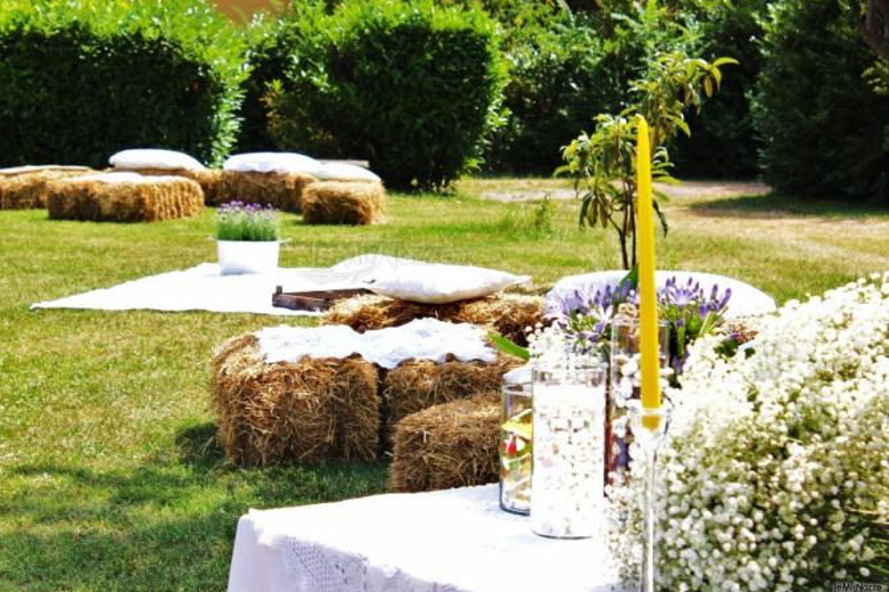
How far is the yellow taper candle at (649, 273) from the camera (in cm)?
148.4
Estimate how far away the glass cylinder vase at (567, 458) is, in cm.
197.2
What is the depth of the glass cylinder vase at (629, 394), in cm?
205.9
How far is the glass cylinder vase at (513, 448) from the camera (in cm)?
217.0
